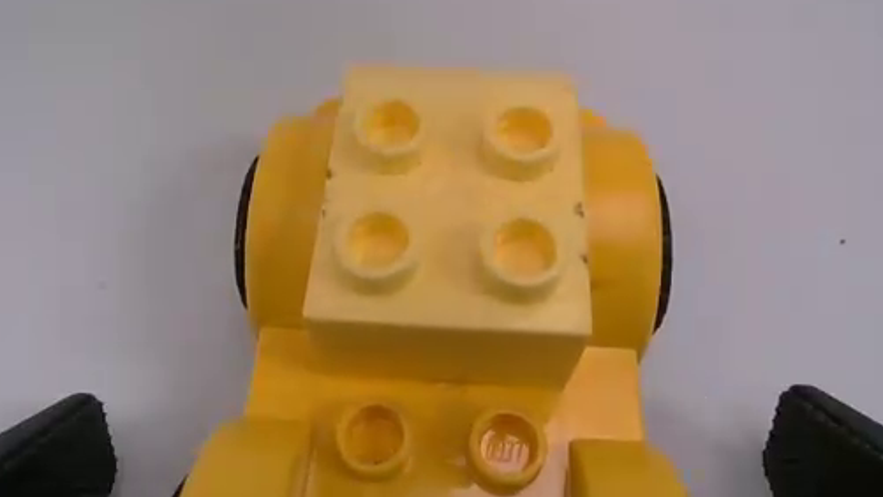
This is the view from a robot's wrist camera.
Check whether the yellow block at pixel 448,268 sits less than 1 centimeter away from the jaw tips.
no
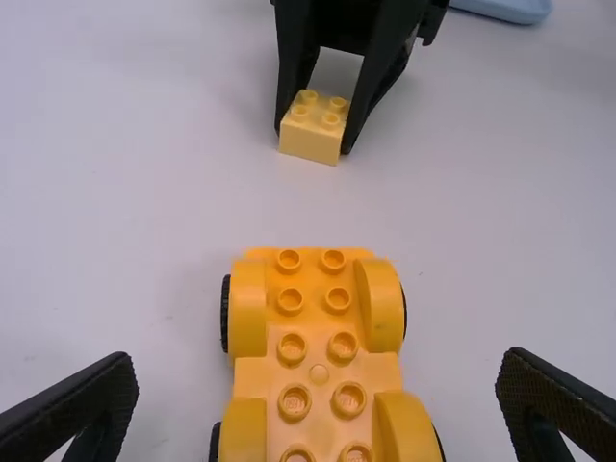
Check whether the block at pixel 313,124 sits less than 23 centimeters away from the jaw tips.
yes
